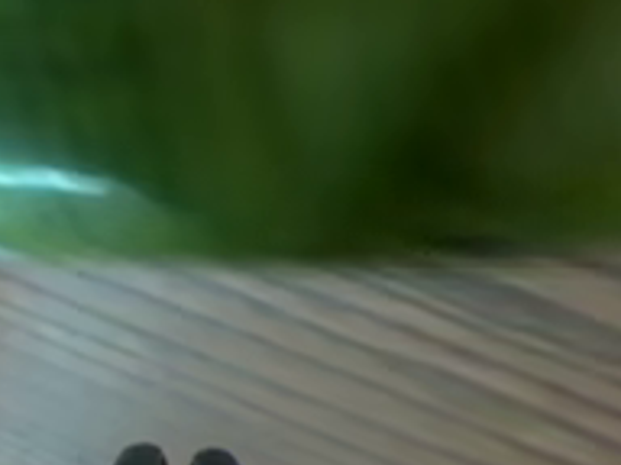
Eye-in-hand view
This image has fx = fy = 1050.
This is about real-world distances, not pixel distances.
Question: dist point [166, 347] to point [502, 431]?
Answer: Estimated: 5.7 centimetres.

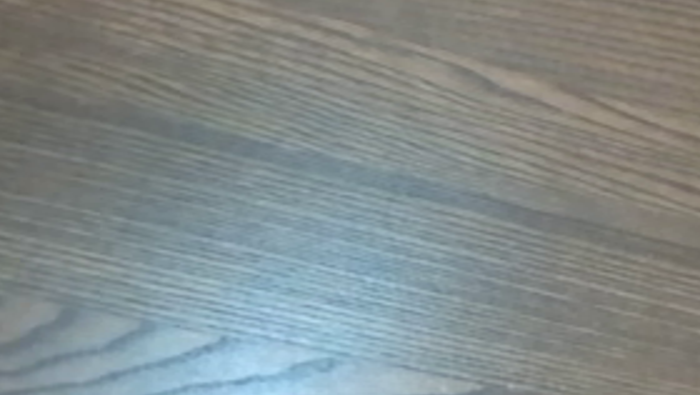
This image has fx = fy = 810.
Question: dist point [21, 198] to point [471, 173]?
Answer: Estimated: 20.4 centimetres.

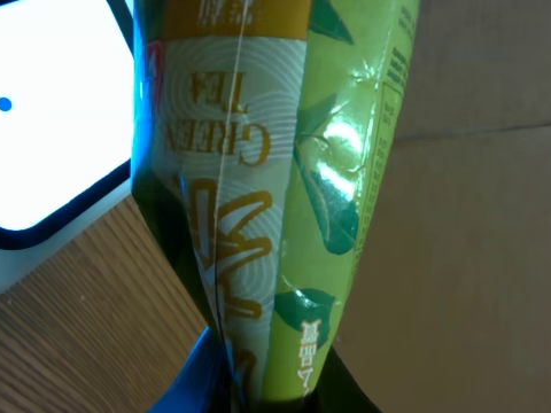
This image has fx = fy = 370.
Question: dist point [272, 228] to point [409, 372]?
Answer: Estimated: 34.5 centimetres.

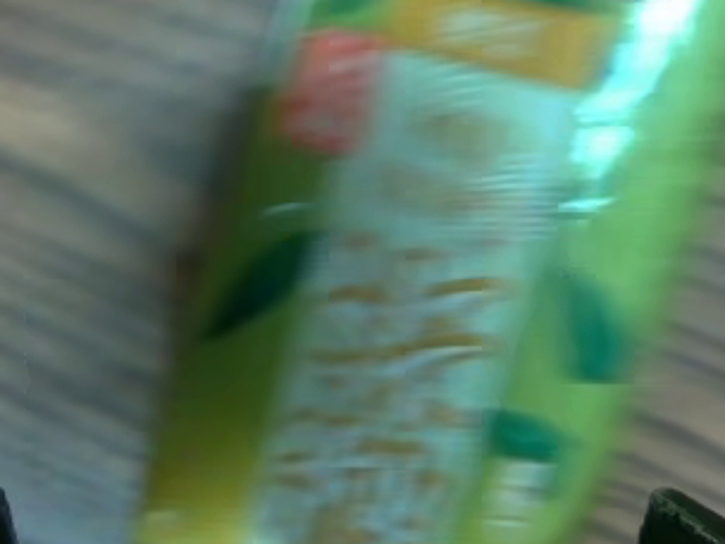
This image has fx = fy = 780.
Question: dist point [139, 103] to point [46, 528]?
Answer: Estimated: 7.6 centimetres.

